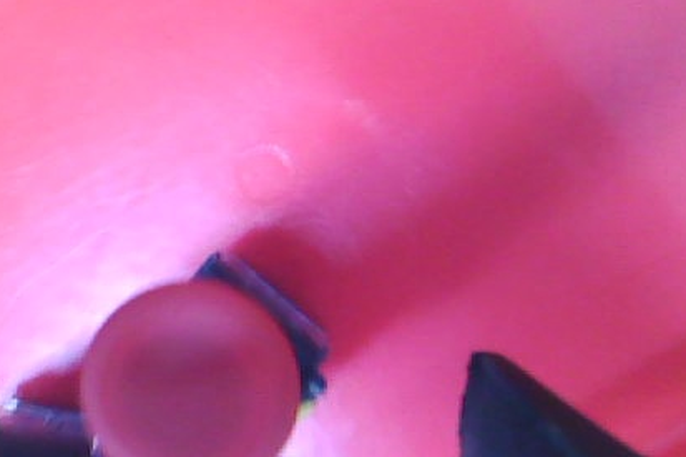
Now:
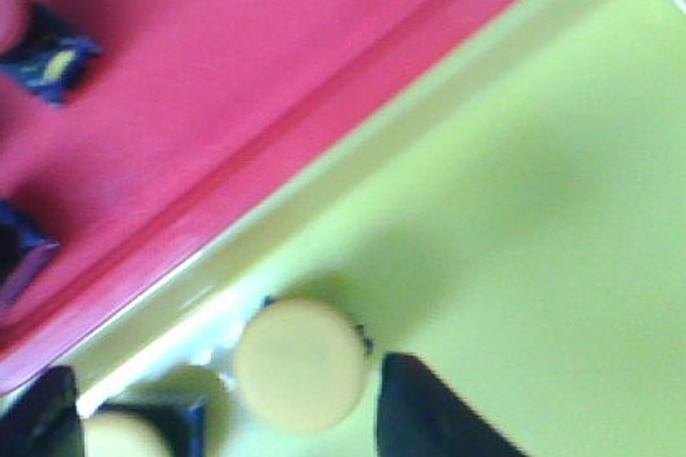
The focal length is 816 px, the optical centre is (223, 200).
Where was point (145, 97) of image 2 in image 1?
[398, 414]
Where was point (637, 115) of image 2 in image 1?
out of view
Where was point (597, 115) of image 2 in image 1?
out of view
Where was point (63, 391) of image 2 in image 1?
on the gripper
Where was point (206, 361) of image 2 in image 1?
out of view
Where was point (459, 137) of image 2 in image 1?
out of view
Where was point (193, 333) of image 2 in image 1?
out of view
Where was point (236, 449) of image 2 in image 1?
out of view
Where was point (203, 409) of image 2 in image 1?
out of view
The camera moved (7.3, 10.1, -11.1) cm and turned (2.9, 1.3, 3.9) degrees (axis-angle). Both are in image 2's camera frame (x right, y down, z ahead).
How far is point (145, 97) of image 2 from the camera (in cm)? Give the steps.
Match in image 1: (398, 414)
Lens distortion: small
With the camera's turn undone = (398, 414) rotated by (-2.9, -1.3, -3.9) degrees = (397, 446)
Parallax in y = 446 - 97 = 349 px
Pixels from centre = 446 - 200 = 246 px
Depth = (focal length * move down - pixels from centre * move ahead) / parallax = (816 * 10.1 - 246 * (-11.1)) / 349 = (8241.6 - (-2730.6)) / 349 = 10972.2 / 349 = 31.4 cm
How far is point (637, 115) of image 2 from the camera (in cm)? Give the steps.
Match in image 1: out of view, so can't triangulate
Depth: about 29.1 cm
